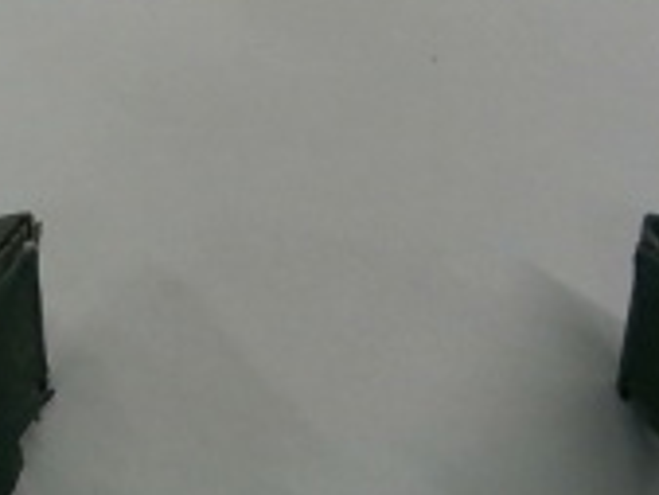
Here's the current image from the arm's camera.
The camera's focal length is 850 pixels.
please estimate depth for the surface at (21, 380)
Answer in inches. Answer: approximately 3.2 inches
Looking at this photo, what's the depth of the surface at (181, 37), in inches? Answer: approximately 5.1 inches
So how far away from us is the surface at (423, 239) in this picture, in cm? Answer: approximately 11.7 centimetres
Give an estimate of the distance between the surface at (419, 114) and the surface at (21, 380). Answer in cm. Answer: approximately 7.0 centimetres
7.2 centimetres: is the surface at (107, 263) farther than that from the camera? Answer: yes
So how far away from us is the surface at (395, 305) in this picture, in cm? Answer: approximately 11.2 centimetres
